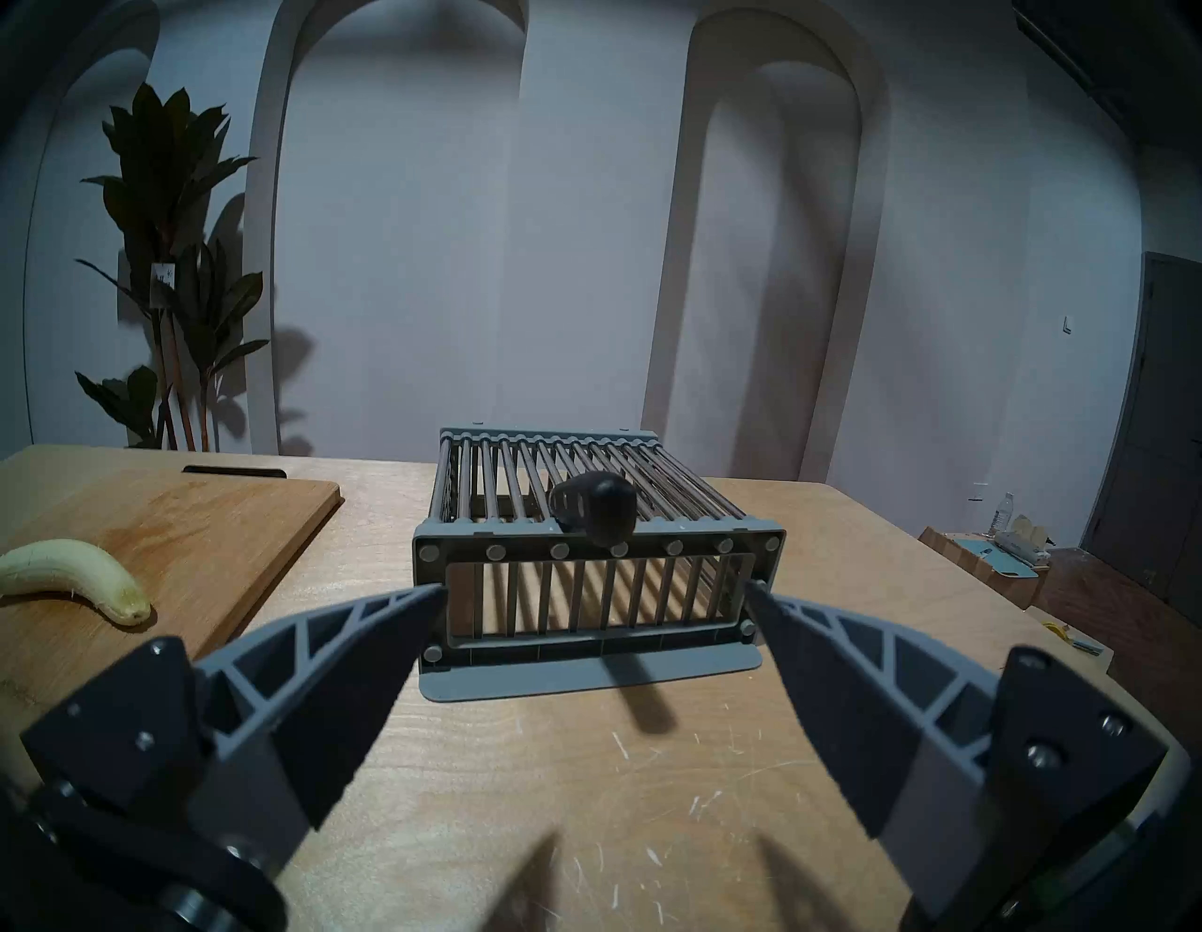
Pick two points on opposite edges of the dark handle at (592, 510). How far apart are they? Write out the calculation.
True span ≈ 2.5 cm
Edges: (583, 531), (610, 472)
Apparent span = √((610 - 583)² + (531 - 472)²) = 65 px
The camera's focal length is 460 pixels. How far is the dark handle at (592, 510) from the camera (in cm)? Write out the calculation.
Depth = focal length · true span / apparent span = 460 · 2.5 / 65 = 17.7 cm
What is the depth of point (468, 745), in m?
0.210
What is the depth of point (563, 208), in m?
1.338
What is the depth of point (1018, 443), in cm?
220.6
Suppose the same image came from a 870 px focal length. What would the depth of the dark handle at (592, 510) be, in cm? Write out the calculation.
Depth = focal length · true span / apparent span = 870 · 2.5 / 65 = 33.5 cm
